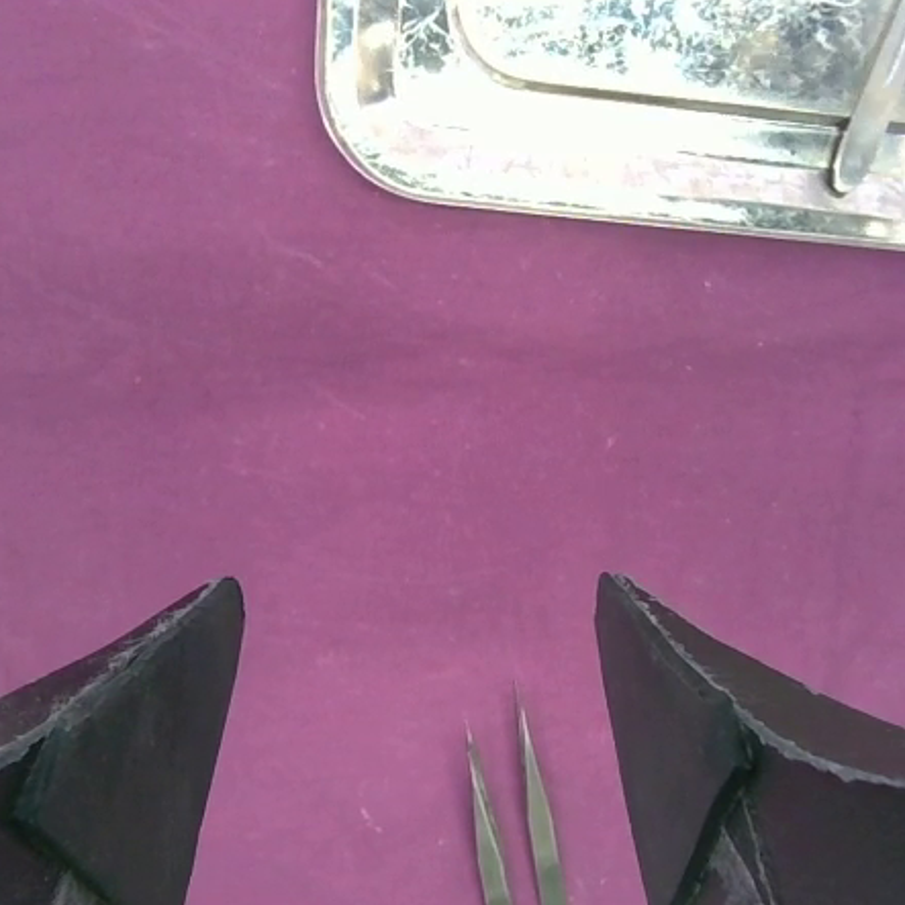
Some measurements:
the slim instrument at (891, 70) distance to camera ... 24.5 cm
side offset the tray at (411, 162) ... 0.7 cm to the left
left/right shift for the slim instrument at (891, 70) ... 14.2 cm to the right
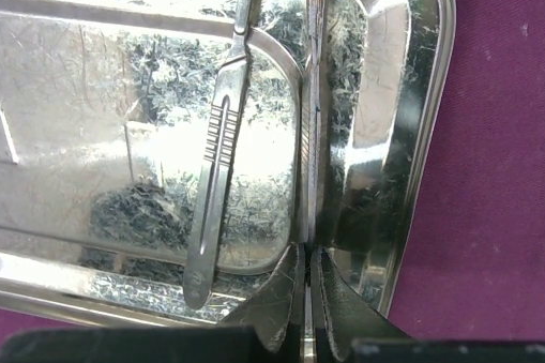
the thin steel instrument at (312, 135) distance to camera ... 12.9 cm
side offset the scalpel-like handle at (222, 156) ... 2.9 cm to the left
